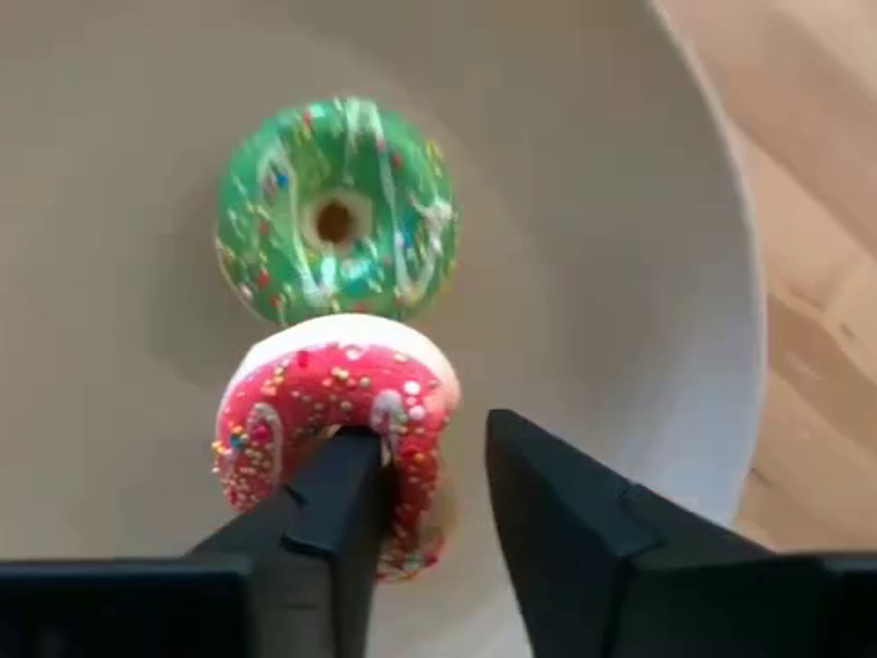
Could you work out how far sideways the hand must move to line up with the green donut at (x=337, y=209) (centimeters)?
left: 2.0 centimeters
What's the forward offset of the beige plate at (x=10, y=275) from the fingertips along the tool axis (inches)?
0.9 inches
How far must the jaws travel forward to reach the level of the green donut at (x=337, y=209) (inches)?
0.8 inches
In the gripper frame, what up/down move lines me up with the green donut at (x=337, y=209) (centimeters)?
up: 3.7 centimeters
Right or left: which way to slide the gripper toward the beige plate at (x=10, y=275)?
left
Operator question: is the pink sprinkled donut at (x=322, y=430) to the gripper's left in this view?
yes
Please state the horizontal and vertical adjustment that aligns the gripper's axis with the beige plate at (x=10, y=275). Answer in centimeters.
left: 8.8 centimeters, up: 2.4 centimeters
